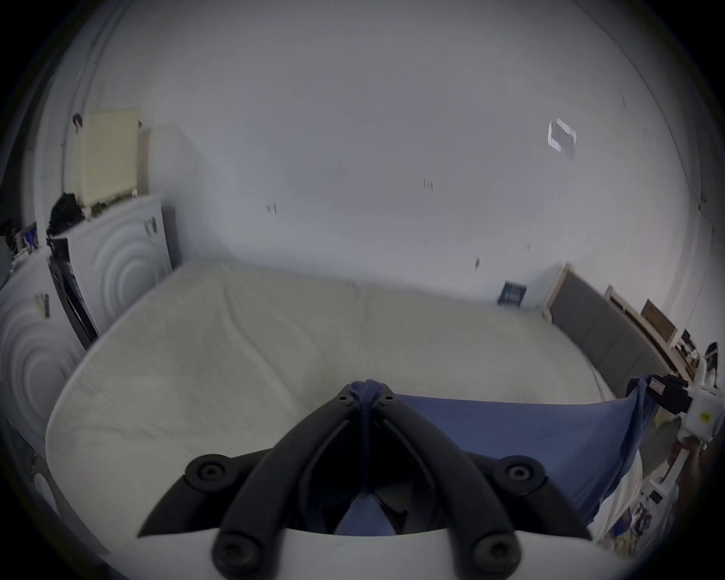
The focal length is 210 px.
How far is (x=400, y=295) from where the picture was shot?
902 millimetres

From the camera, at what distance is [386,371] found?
53.8 cm

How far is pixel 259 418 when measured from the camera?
0.361 metres

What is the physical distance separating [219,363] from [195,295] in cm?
35.9

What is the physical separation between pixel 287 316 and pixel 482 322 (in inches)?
30.27

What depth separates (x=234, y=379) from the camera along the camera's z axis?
0.420m

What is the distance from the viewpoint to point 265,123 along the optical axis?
65.8 cm

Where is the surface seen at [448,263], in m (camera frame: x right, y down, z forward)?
(0.401, -0.131, 0.957)

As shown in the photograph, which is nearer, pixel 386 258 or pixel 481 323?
pixel 481 323

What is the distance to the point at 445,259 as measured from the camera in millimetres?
951

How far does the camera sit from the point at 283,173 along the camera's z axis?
0.776 m

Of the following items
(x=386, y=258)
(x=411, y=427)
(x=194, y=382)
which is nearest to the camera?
(x=411, y=427)

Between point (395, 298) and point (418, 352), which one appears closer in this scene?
point (418, 352)

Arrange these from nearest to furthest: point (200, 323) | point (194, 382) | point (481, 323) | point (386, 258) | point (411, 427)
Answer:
1. point (411, 427)
2. point (194, 382)
3. point (200, 323)
4. point (481, 323)
5. point (386, 258)

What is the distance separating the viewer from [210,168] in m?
0.741

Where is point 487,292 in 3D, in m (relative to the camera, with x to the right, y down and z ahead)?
(0.669, 0.009, 1.031)

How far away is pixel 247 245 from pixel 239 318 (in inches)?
19.44

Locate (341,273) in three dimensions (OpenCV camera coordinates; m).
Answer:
(-0.099, -0.079, 1.000)

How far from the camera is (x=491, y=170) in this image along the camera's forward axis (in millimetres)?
731

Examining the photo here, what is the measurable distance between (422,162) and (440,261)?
44.8cm

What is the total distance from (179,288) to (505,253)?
57.95 inches

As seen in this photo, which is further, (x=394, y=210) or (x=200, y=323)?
(x=394, y=210)

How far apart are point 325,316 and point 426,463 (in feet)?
2.146
